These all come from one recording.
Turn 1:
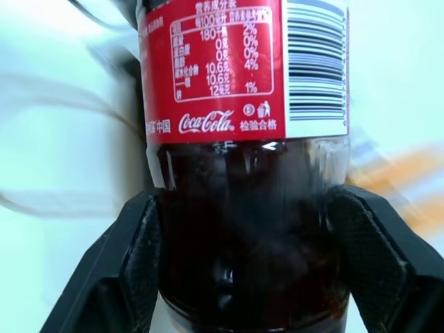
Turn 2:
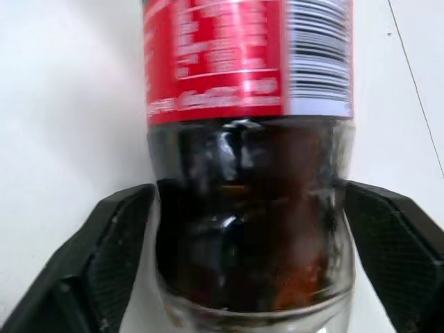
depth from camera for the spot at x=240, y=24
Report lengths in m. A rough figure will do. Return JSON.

{"answer_m": 0.06}

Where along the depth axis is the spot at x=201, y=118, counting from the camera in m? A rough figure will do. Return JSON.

{"answer_m": 0.06}

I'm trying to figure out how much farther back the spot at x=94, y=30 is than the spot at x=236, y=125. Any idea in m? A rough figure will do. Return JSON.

{"answer_m": 0.03}

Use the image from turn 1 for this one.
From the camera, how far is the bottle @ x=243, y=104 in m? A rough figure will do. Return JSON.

{"answer_m": 0.06}

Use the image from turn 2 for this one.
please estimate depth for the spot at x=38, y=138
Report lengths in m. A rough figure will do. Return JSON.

{"answer_m": 0.09}

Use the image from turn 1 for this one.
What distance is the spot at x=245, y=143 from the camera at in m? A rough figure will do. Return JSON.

{"answer_m": 0.06}

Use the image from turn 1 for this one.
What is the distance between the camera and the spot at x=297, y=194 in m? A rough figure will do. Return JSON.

{"answer_m": 0.07}

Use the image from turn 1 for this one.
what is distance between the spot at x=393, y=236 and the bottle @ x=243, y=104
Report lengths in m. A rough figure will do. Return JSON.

{"answer_m": 0.05}

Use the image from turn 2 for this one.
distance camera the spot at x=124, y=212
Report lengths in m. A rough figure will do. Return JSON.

{"answer_m": 0.07}

